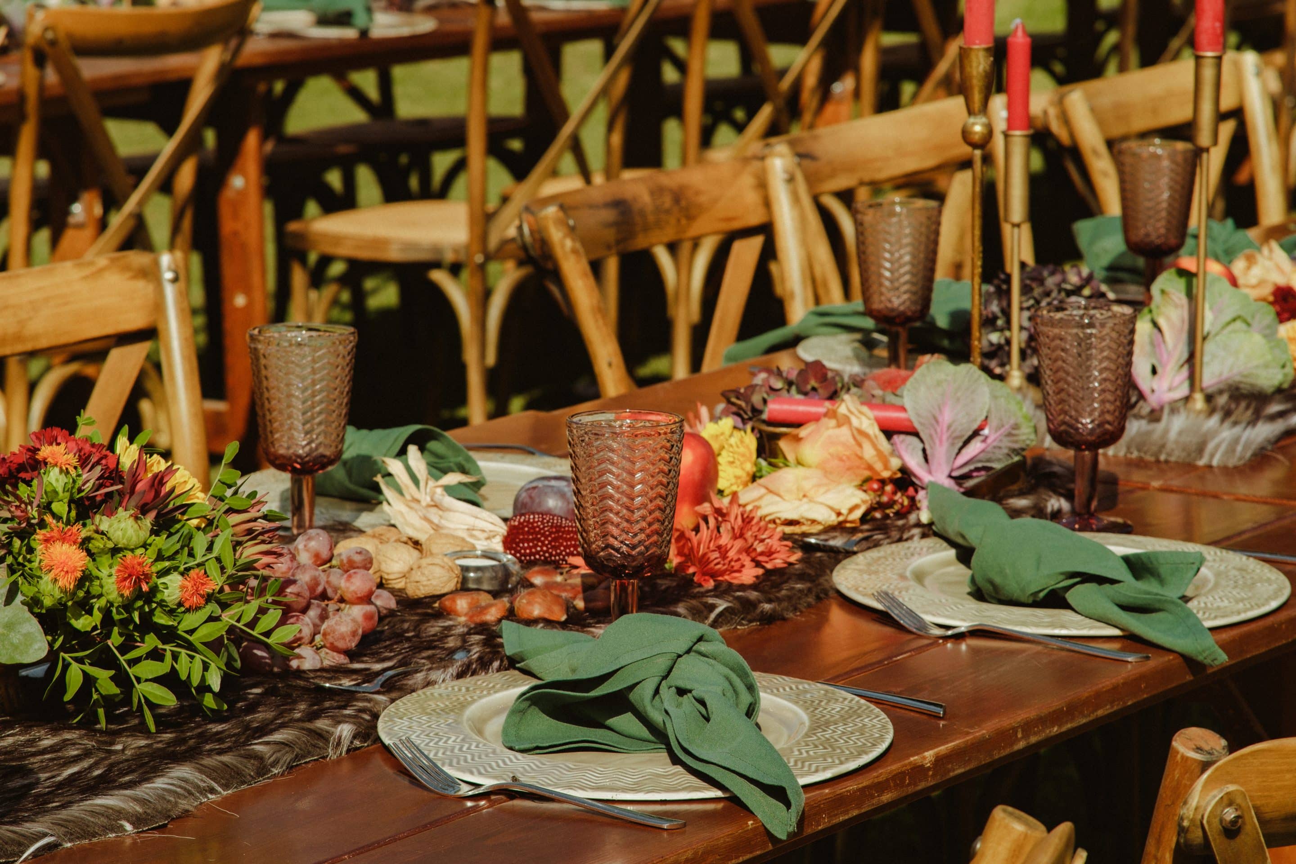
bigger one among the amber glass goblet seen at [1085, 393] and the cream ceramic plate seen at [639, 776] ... the cream ceramic plate
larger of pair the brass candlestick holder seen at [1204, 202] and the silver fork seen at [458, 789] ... the brass candlestick holder
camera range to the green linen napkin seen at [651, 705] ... 5ft
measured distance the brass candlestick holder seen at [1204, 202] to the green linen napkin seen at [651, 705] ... 3ft
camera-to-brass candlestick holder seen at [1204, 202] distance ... 7ft
